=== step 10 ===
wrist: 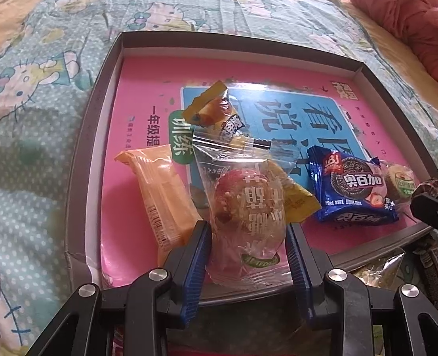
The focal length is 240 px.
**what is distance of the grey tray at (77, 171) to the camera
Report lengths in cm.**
11.9

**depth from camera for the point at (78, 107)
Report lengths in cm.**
17.0

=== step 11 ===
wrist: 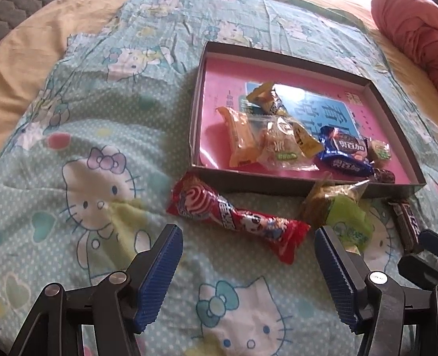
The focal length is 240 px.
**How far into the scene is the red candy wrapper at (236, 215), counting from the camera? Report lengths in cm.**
18.7

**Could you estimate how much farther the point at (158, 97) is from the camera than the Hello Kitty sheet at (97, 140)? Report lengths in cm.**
5.4

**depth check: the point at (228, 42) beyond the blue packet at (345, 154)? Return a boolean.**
True

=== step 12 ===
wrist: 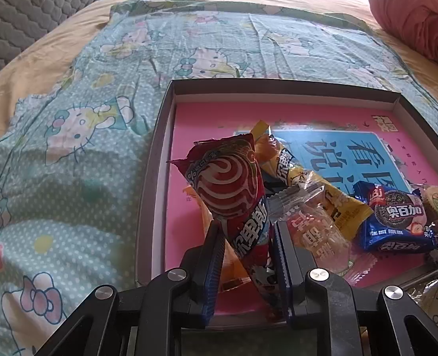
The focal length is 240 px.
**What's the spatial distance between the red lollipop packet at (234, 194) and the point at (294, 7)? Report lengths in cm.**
71.8

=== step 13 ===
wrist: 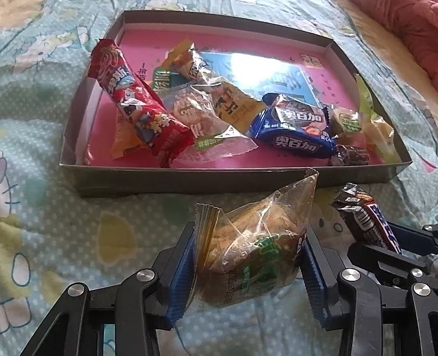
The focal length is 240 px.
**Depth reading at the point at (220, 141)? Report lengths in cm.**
15.9

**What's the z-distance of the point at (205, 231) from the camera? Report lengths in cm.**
9.8

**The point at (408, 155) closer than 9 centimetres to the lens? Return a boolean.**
False

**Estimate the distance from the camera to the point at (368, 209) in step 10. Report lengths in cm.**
13.8

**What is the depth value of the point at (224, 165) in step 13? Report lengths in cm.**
17.2

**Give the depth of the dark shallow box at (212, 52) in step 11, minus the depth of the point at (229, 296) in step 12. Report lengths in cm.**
19.5

